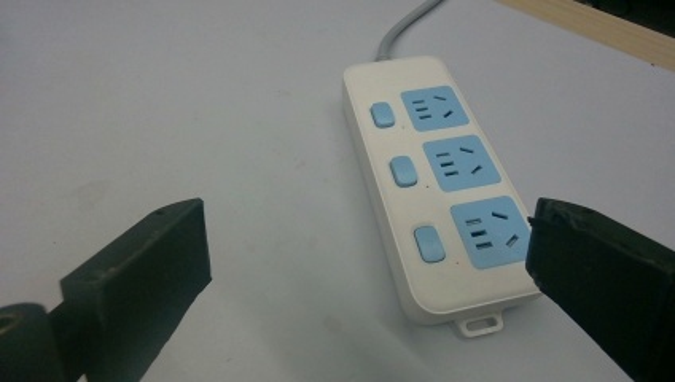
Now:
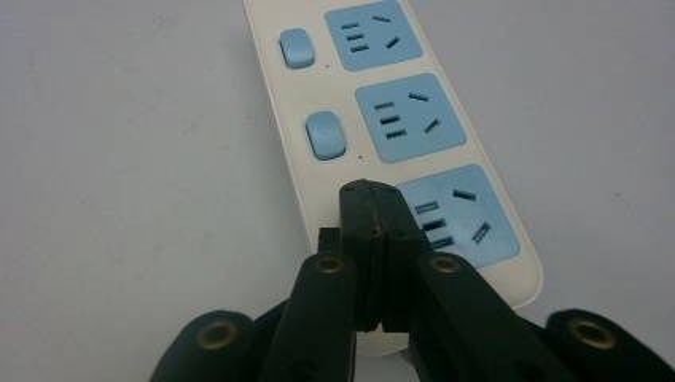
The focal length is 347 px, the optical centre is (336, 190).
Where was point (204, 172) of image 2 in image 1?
[311, 195]
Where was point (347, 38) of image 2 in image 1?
[416, 110]
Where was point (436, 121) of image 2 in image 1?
[479, 167]
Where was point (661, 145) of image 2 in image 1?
[658, 196]
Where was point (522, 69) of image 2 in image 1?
[544, 135]
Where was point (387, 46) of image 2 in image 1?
[444, 116]
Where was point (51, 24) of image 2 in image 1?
[207, 93]
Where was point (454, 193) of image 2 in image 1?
[492, 214]
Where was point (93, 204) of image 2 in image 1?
[235, 211]
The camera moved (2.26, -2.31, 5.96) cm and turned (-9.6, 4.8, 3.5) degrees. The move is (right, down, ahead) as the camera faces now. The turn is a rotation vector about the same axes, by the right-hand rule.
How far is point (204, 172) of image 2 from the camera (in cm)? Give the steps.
Same point in image 1: (311, 195)
Lens distortion: small
With the camera's turn undone = (311, 195) rotated by (9.6, -4.8, -3.5) degrees = (280, 139)
Shift in x = 280 - 204 = 76 px
Pixels from centre = 280 - 336 = -56 px
Depth = (focal length * move right - pixels from centre * move ahead) / shift = (347 * 2.26 - (-56) * 5.96) / 76 = (784.22 - (-333.76)) / 76 = 1117.98 / 76 = 14.7 cm
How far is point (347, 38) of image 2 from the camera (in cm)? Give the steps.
Same point in image 1: (416, 110)
Lens distortion: small
With the camera's turn undone = (416, 110) rotated by (9.6, -4.8, -3.5) degrees = (382, 43)
Shift in x = 382 - 347 = 35 px
Pixels from centre = 382 - 336 = 46 px
Depth = (focal length * move right - pixels from centre * move ahead) / shift = (347 * 2.26 - 46 * 5.96) / 35 = (784.22 - 274.16) / 35 = 510.06 / 35 = 14.6 cm
